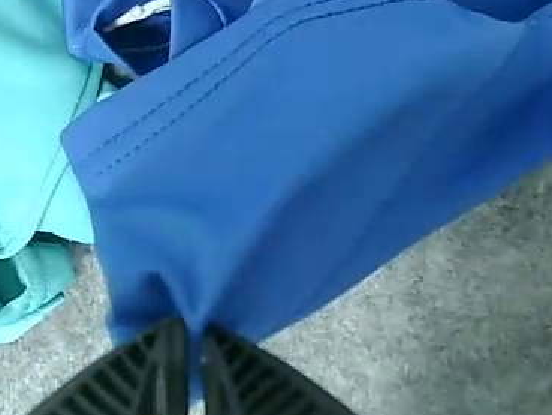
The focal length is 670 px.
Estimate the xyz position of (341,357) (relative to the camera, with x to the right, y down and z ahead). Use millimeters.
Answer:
(22, 51, 231)

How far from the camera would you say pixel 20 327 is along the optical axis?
22.4 centimetres

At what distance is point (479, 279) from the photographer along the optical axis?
223mm

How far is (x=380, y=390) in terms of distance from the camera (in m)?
0.23

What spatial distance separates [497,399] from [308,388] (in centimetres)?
13.7

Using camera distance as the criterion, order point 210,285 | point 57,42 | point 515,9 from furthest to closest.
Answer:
point 57,42, point 515,9, point 210,285

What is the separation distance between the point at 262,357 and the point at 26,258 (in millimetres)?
138

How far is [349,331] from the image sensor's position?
0.755 ft

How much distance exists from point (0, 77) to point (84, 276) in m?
0.08

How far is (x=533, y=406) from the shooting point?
22.1cm

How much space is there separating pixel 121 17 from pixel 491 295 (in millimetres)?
146

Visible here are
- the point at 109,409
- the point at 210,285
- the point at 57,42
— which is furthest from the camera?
the point at 57,42

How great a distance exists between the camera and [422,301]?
0.23 m

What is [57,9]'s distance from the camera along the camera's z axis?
22.4 centimetres

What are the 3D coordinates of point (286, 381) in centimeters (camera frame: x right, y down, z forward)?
(0.2, 2.8, 11.0)

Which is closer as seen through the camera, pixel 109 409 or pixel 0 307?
pixel 109 409

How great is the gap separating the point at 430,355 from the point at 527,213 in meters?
0.06

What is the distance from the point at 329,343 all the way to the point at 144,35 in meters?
0.12

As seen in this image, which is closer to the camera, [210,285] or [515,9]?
[210,285]

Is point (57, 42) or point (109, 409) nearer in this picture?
point (109, 409)

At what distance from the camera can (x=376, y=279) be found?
0.748ft

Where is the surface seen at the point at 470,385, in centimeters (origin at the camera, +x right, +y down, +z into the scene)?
(6.3, 5.8, 22.4)

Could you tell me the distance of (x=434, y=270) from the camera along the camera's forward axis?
22.5 cm
